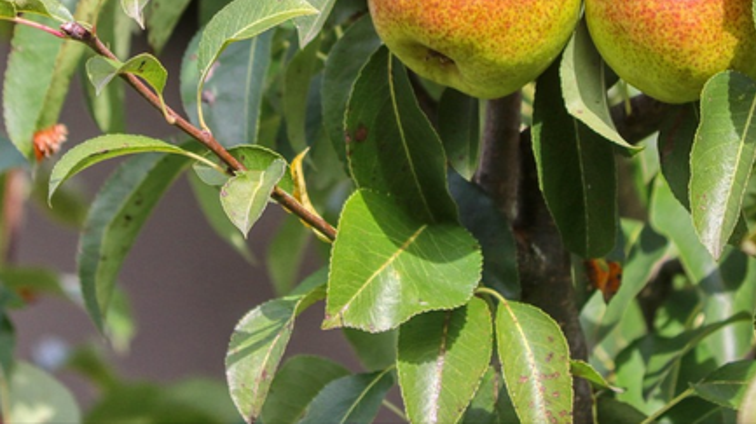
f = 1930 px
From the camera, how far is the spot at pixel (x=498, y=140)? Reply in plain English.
The spot at pixel (x=498, y=140) has a depth from the camera of 28.4 inches.
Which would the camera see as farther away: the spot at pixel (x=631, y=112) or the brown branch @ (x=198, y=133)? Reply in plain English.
Checking the spot at pixel (x=631, y=112) against the brown branch @ (x=198, y=133), the farther from the camera turns out to be the spot at pixel (x=631, y=112).
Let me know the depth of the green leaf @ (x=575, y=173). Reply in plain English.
The green leaf @ (x=575, y=173) is at a depth of 27.1 inches.
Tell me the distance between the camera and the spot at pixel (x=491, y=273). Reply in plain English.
The spot at pixel (x=491, y=273) appears at a camera distance of 27.4 inches.
